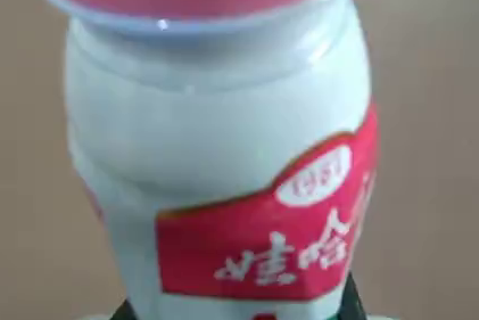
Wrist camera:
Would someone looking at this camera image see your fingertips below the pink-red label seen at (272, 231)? Yes.
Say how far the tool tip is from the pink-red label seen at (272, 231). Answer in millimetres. Distance is 100 millimetres.
